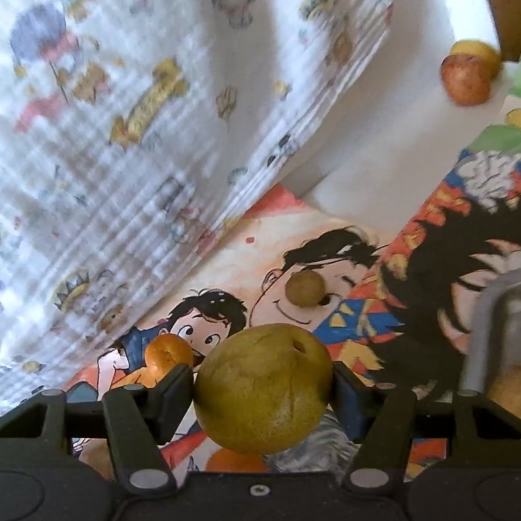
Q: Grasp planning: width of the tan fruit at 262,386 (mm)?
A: I'd say 46 mm.
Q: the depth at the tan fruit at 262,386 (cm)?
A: About 11 cm.
